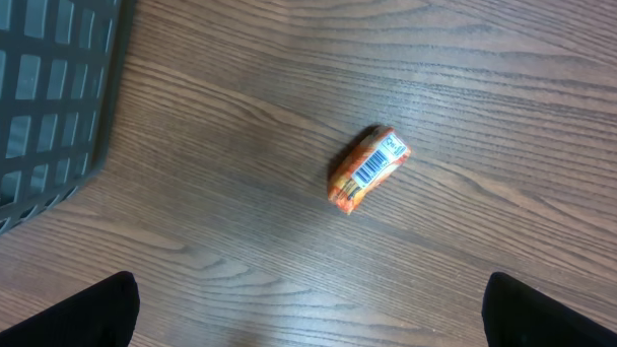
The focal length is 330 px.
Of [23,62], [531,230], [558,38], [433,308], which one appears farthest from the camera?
[433,308]

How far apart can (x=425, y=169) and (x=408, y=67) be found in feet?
0.30

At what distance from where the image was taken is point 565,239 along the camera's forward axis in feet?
1.01

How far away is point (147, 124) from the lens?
12.22 inches

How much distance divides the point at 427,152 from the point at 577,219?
154mm

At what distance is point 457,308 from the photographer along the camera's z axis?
32.9 centimetres

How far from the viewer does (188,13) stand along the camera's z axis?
289 millimetres

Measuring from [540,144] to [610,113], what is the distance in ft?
0.20

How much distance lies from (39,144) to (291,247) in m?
0.22

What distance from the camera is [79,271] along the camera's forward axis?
0.35 metres

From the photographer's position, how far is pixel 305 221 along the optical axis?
32.0 cm

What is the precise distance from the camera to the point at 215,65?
0.30m

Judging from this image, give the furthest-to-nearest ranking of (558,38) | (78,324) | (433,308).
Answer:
(433,308) → (558,38) → (78,324)

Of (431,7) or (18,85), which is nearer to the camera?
(18,85)

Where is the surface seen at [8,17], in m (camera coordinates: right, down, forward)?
(-0.151, -0.078, 0.163)

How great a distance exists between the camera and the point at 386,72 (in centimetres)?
28.9

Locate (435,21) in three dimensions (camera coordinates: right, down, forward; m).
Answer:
(0.108, -0.128, 0.278)

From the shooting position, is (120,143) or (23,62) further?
(120,143)

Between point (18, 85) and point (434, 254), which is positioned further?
point (434, 254)

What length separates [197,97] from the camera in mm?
303

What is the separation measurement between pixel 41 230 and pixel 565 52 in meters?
0.53

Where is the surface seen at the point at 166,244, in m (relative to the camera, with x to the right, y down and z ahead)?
(-0.145, 0.072, 0.334)

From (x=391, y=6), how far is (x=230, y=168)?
0.662 ft
